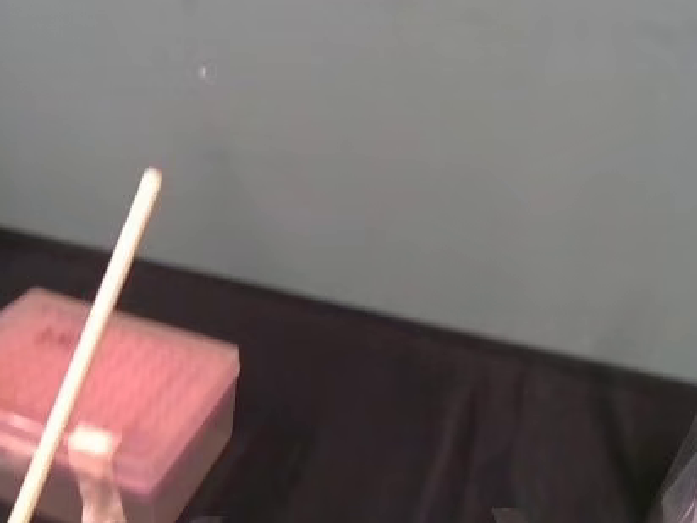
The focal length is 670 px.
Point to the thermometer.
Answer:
(53,434)

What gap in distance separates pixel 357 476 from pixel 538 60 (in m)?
0.44

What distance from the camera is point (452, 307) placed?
74.7 cm

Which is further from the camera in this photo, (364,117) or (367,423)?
(364,117)

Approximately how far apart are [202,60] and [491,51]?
0.29m

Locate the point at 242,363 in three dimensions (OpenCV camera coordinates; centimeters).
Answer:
(-6.2, 6.0, 38.4)

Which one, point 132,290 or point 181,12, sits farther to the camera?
point 181,12

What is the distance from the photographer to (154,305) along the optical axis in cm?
42.3

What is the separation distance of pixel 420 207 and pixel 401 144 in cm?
6.9

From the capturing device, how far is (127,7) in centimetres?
67.7

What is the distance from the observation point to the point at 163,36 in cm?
68.2

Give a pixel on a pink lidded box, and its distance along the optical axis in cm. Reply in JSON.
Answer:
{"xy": [161, 390], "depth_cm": 27.7}

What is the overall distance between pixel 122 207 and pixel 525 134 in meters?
0.47

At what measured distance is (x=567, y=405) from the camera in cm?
38.3

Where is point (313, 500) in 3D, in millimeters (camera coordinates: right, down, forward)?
(-16, 111, 303)

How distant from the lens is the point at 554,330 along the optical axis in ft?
2.39

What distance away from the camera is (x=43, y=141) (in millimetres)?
776

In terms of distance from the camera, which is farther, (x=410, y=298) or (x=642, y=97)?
(x=410, y=298)

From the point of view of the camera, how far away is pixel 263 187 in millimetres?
735
